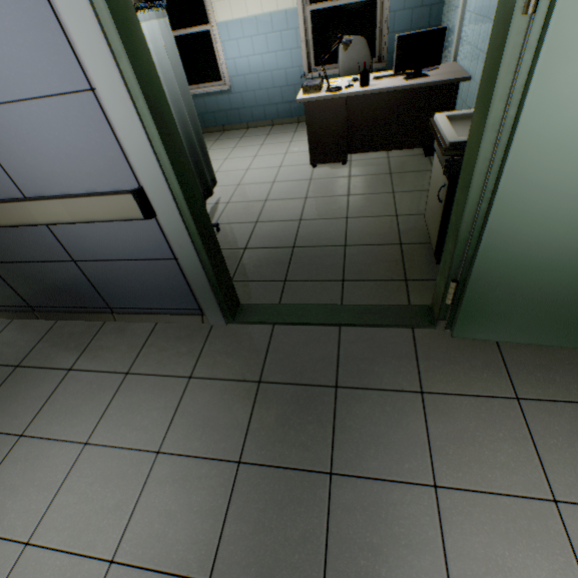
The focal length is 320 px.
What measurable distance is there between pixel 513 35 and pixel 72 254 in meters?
2.67

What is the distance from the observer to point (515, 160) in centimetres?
132

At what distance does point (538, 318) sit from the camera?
1821mm

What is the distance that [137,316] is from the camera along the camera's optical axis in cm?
264

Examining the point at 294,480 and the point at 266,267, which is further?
the point at 266,267

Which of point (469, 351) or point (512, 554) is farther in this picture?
point (469, 351)

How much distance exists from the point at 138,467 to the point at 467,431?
182 centimetres

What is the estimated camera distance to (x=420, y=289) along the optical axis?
8.19 feet

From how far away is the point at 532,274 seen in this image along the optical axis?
1649mm

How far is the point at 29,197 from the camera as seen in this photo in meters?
2.00

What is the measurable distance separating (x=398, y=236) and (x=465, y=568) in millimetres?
2416

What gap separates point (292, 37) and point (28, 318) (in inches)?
216

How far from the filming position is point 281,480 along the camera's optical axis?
5.38ft

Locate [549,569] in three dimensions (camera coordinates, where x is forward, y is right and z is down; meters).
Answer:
(1.25, 1.05, 1.13)

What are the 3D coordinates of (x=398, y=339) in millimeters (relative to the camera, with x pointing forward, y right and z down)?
(2181, 747, 344)

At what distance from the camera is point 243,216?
148 inches

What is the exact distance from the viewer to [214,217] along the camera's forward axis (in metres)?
3.86

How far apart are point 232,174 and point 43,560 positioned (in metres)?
4.41

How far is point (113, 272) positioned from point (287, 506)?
6.29ft

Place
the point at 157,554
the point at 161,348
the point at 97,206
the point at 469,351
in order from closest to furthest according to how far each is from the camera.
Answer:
the point at 157,554, the point at 97,206, the point at 469,351, the point at 161,348

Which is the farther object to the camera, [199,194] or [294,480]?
[199,194]

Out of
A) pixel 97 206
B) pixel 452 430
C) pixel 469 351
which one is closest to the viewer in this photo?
pixel 452 430

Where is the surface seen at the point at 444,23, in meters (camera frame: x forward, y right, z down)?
(4.71, 2.23, -3.81)
